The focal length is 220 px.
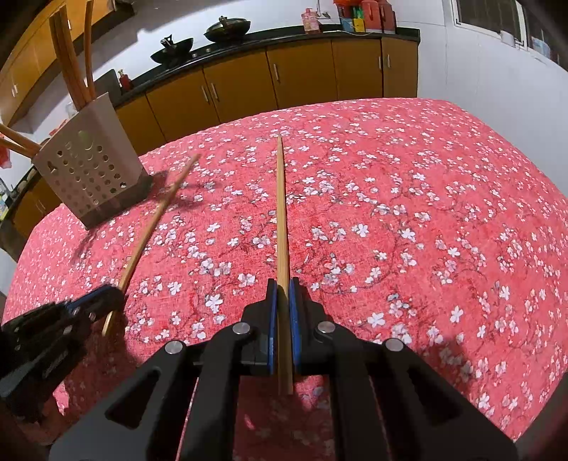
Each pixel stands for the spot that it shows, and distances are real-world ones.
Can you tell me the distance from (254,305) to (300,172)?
147mm

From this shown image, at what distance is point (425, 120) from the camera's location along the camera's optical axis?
0.876 feet

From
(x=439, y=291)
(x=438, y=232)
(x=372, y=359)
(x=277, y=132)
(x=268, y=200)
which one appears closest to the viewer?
(x=372, y=359)

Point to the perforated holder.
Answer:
(90, 170)

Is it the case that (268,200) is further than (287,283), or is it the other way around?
(268,200)

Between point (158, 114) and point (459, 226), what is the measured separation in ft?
4.881

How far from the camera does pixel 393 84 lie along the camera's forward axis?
4.014 feet

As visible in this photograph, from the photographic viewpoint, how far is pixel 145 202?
9.06 inches

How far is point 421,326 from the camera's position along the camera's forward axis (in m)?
0.099

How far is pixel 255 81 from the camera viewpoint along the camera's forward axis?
1091mm

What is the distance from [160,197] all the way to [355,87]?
151.9 centimetres

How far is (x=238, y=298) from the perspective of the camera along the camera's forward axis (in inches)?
5.26

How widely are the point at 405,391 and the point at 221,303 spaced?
0.117m

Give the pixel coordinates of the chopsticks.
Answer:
(72, 67)

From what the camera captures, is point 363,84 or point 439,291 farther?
point 363,84

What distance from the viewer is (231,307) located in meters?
0.130

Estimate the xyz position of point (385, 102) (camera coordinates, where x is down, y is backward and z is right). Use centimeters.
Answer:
(-23.8, -32.5, 18.9)

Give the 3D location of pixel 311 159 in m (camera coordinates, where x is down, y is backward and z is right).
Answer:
(-0.075, -0.221, 0.029)

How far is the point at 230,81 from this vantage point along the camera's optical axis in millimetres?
1048
